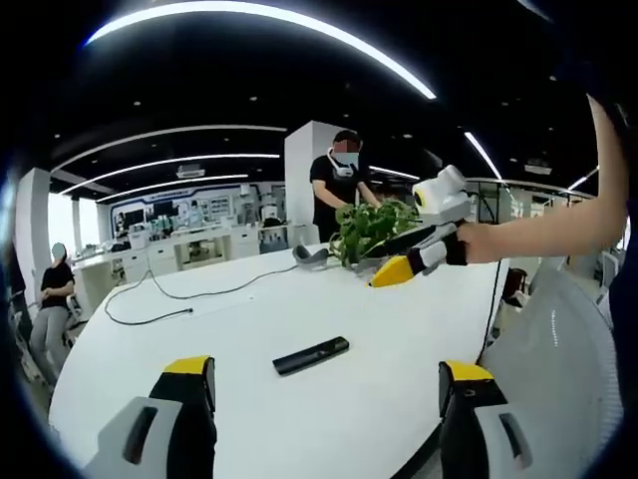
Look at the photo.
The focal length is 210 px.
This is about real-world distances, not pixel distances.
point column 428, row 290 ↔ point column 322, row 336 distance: 15 inches.
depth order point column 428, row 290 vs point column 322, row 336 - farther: Point column 428, row 290.
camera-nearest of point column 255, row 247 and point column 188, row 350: Point column 188, row 350.
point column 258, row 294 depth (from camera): 25 inches.
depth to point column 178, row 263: 72 inches.
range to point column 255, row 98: 65 inches.
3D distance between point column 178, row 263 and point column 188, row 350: 78 inches.
